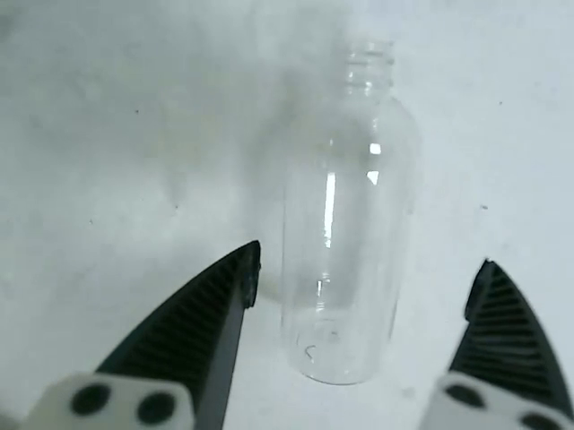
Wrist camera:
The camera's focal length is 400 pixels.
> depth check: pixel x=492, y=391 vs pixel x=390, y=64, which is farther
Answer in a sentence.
Between pixel x=492, y=391 and pixel x=390, y=64, the object deeper in the scene is pixel x=390, y=64.
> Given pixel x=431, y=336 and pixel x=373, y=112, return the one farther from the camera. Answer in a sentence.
Given pixel x=431, y=336 and pixel x=373, y=112, the farther one from the lens is pixel x=431, y=336.
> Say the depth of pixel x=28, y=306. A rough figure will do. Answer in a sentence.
The distance from the camera to pixel x=28, y=306 comes out to 7 inches.
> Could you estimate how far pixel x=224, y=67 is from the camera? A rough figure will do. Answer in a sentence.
The range from the camera to pixel x=224, y=67 is 5 inches.
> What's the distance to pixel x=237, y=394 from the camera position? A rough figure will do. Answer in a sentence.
Along the camera's viewing axis, pixel x=237, y=394 is 8 inches out.
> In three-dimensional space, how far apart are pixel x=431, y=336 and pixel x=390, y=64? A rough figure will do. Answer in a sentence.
The straight-line distance between pixel x=431, y=336 and pixel x=390, y=64 is 5 inches.
